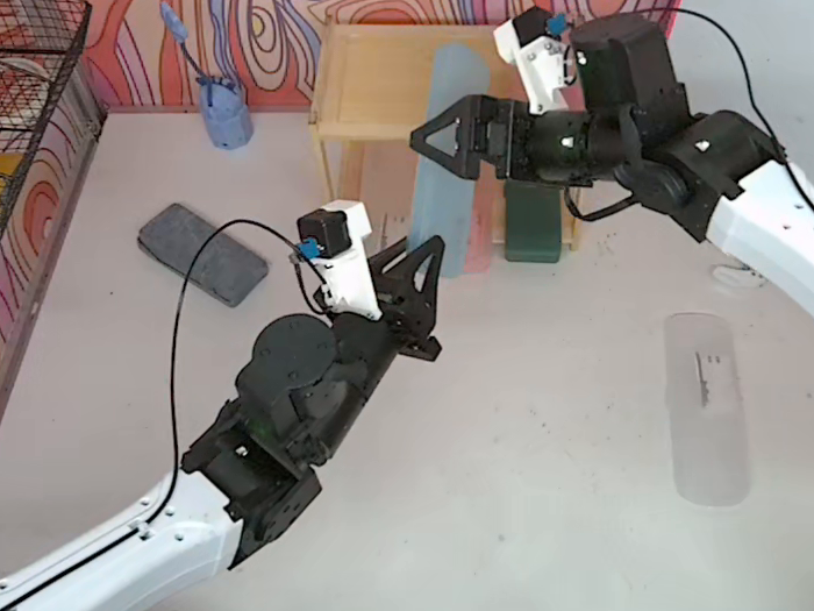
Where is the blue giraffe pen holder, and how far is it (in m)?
(228, 120), 1.147 m
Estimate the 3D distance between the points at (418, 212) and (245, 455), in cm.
24.8
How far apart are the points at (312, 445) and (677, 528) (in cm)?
45.3
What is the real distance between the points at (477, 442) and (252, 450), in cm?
35.5
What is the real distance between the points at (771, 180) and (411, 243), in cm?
30.9
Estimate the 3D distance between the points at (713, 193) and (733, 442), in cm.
47.2
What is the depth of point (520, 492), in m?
0.885
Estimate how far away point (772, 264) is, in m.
0.548
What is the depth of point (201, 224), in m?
1.072
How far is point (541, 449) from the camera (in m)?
0.912
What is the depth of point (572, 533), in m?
0.858
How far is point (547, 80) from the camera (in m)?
0.711
